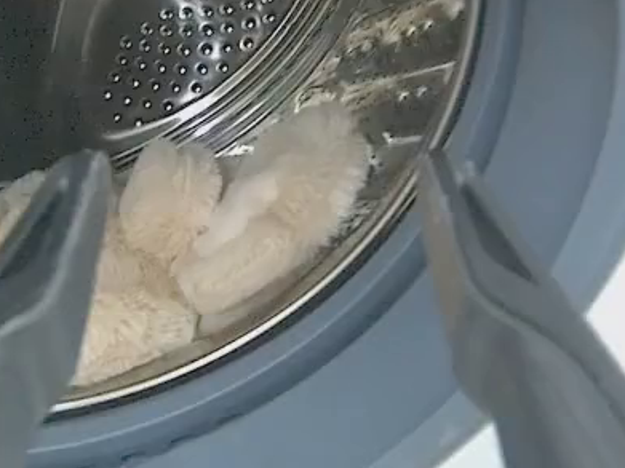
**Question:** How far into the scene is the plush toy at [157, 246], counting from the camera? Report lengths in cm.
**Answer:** That's 37.5 centimetres.

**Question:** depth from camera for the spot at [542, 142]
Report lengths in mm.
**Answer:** Around 247 millimetres.

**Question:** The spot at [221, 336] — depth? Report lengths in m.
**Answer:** Looks like 0.362 metres.

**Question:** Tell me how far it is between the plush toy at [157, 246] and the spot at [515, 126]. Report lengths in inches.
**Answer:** It's about 7.4 inches.

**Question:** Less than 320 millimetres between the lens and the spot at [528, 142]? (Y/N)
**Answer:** Y.

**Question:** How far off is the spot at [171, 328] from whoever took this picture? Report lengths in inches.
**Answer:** It's about 14.5 inches away.

